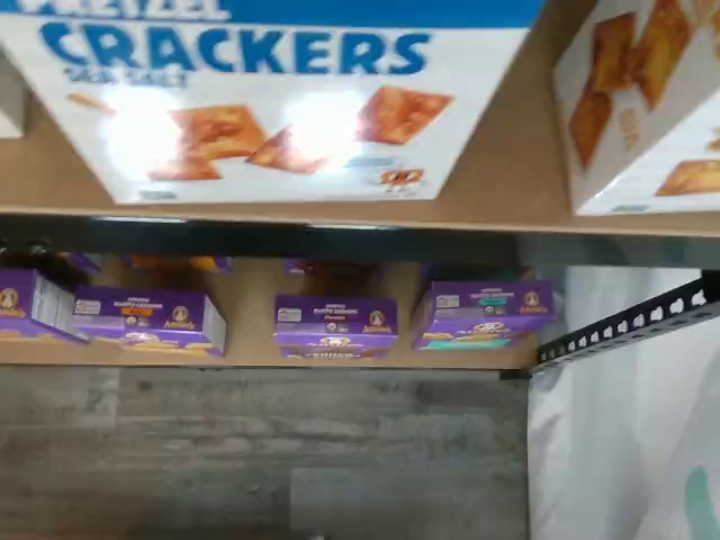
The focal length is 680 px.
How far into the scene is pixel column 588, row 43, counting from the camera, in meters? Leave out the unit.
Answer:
0.282
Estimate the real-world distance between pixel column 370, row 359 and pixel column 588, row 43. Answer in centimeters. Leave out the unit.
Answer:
70.3
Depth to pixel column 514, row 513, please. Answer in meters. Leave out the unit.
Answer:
0.989
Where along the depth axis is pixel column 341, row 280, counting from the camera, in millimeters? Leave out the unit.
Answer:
975
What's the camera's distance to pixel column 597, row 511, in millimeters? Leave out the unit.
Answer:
941
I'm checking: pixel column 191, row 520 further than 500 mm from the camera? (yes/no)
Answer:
Yes
